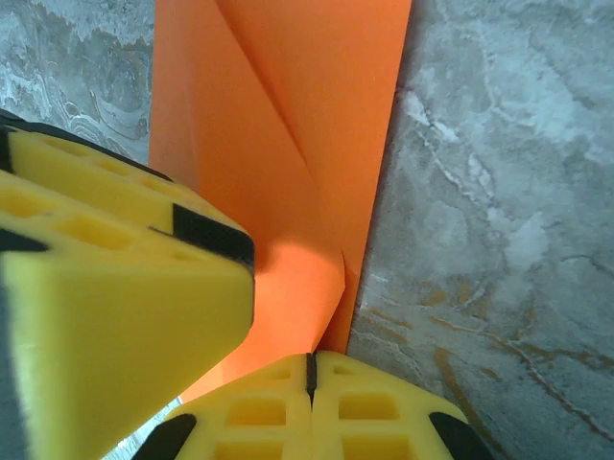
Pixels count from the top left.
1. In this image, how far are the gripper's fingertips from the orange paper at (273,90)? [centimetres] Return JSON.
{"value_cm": 7}
